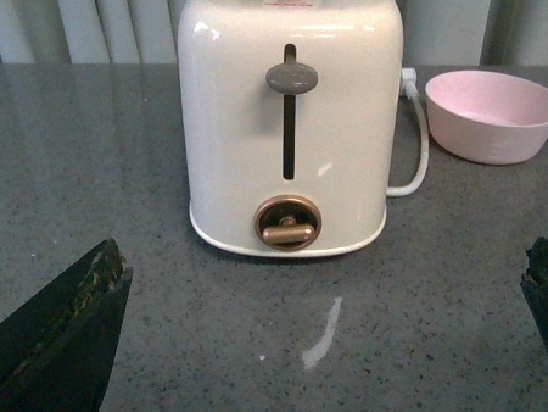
Measured from the fingertips, the pink bowl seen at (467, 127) is 336 mm away.
Along where the gripper points, the separation between its tips and the toaster is 130 mm.
